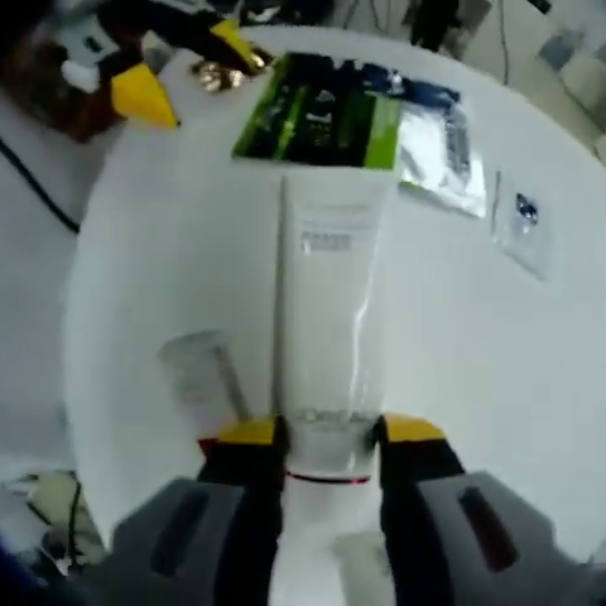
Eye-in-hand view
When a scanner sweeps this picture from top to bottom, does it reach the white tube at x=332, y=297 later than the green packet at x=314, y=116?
Yes

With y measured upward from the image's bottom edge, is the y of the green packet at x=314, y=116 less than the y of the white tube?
No

